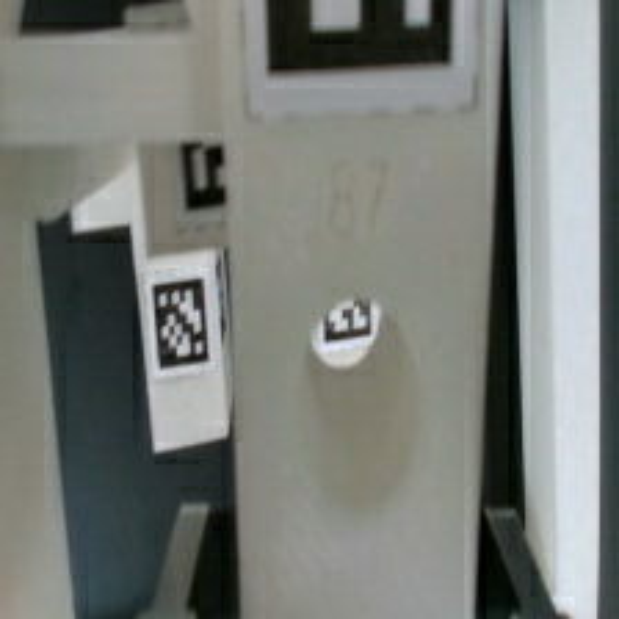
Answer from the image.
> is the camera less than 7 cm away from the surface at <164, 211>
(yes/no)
No.
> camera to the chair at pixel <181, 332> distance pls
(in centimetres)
17.8 cm.
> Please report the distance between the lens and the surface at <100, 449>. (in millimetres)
217 mm.
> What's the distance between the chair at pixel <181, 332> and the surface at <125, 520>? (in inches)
3.3 in.
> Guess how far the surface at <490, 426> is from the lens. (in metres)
0.223 m.
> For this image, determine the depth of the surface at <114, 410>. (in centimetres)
21.4 cm.
